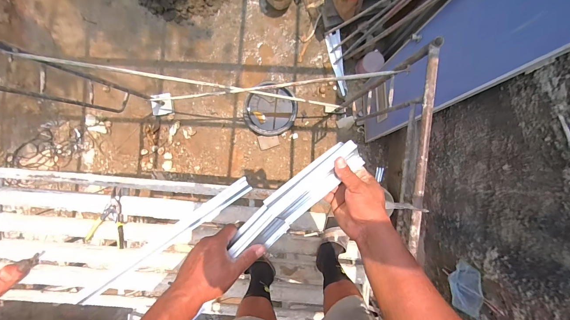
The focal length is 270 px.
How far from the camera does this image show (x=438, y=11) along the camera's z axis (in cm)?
165.2

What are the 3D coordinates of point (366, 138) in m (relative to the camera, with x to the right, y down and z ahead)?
(0.796, -0.212, 2.656)

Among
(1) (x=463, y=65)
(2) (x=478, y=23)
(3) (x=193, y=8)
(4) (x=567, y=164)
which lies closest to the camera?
(4) (x=567, y=164)

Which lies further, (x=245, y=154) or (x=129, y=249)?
(x=245, y=154)

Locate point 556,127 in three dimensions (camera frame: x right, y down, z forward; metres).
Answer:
(1.073, -0.128, 1.083)

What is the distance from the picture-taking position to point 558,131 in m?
1.075

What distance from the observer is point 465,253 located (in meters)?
1.628

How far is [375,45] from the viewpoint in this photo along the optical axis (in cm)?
233.5

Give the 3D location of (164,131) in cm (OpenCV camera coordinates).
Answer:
(-118.0, -27.7, 263.5)

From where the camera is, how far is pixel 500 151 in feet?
4.459

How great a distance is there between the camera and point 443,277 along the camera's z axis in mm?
1777

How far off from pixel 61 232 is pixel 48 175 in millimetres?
301

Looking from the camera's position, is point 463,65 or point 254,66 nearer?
point 463,65

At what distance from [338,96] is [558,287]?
6.698 feet

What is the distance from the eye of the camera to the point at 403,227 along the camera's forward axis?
119.4cm

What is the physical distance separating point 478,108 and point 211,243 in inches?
65.37

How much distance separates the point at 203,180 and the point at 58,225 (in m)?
1.570

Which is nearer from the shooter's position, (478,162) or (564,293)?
(564,293)

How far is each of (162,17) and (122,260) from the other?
86.93 inches

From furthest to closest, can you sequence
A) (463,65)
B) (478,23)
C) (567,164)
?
(463,65), (478,23), (567,164)

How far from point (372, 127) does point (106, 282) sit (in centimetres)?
223.5

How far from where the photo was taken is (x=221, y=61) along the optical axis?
2.605 meters

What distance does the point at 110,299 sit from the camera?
1.074 meters
